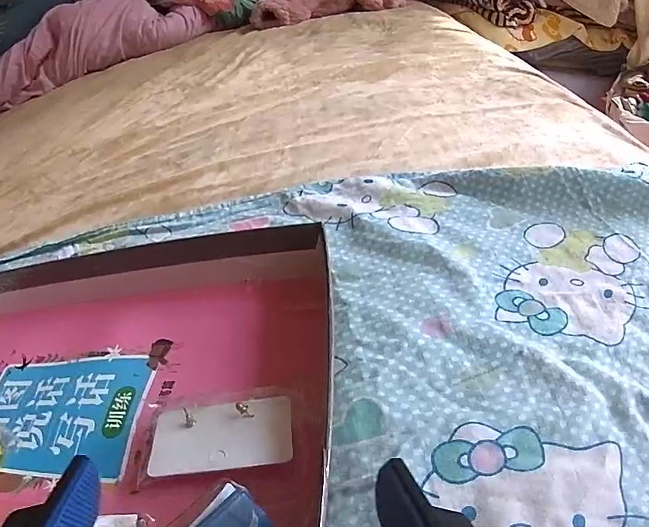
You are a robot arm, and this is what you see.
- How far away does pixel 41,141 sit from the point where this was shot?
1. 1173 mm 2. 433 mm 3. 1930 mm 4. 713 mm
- 4.
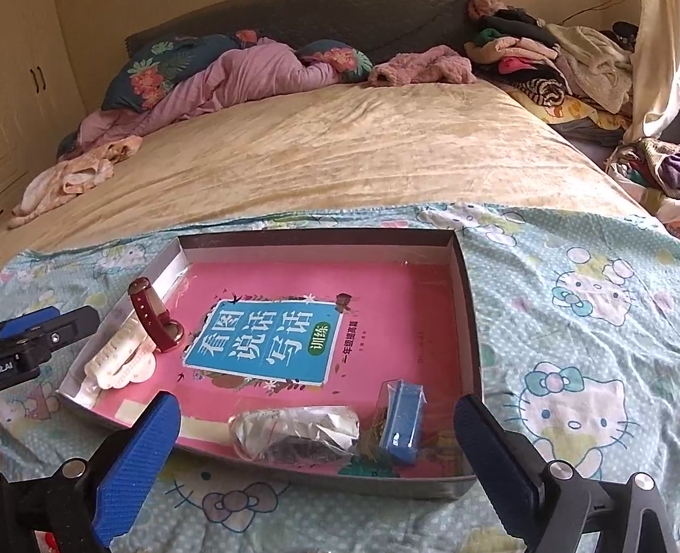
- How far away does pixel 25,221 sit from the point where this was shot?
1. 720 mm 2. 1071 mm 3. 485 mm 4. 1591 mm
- 1.
